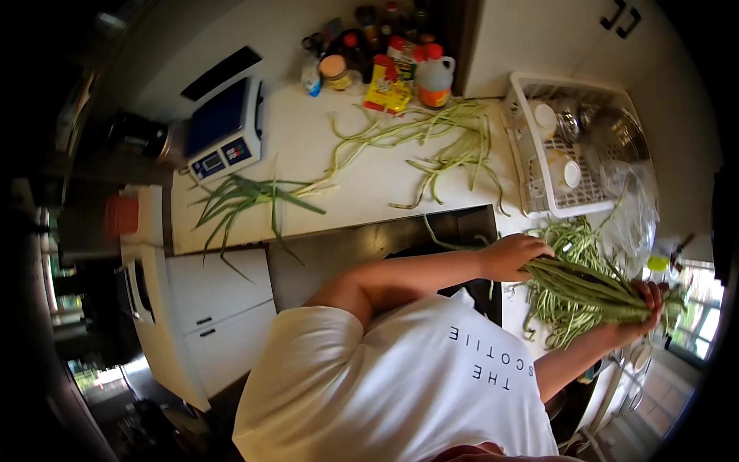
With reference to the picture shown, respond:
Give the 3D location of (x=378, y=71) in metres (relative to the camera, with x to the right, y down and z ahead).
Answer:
(0.021, -0.429, 0.549)

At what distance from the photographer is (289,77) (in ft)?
2.15

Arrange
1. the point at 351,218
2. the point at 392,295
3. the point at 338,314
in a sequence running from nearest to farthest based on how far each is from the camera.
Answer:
the point at 338,314
the point at 392,295
the point at 351,218

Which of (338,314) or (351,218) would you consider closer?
(338,314)

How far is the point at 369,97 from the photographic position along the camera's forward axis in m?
0.60

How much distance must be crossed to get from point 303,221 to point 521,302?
651 mm

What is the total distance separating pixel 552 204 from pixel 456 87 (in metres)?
0.38

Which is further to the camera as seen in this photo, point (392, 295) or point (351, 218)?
point (351, 218)

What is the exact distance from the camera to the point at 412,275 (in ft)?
1.18

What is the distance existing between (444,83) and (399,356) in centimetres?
55.2

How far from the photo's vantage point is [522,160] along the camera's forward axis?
50.1cm

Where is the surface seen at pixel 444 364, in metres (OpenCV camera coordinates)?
(0.073, 0.137, 0.197)

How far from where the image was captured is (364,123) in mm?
621

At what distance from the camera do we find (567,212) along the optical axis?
369 millimetres

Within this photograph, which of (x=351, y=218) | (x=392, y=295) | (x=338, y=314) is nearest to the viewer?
(x=338, y=314)

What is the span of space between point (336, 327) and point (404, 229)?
1.15 metres

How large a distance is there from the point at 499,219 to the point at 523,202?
8.7 cm

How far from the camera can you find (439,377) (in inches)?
7.27

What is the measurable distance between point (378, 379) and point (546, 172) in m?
0.48

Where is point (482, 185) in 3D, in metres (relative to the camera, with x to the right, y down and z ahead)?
(0.280, -0.104, 0.540)

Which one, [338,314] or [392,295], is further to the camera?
[392,295]

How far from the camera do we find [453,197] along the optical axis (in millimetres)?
569

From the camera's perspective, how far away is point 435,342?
215mm
